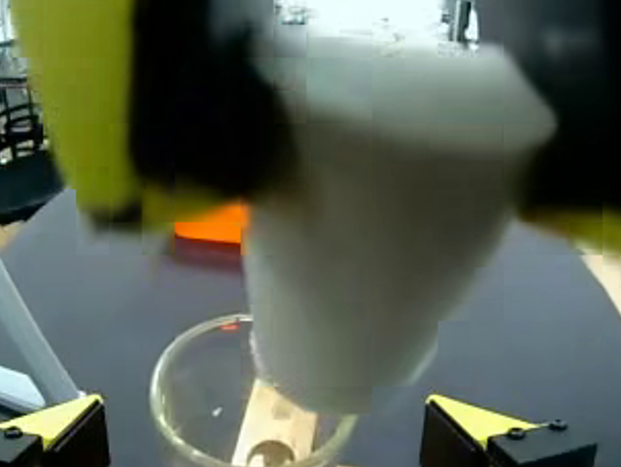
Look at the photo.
depth reading for pixel 124,340 (millimetres):
313
pixel 169,268 range from camera (millimetres):
401
farther from lens, pixel 87,463 or pixel 539,286:
pixel 539,286
distance from camera to pixel 469,383 (millimetres):
308
sensor-to-pixel 40,350 distance (millimetres):
214
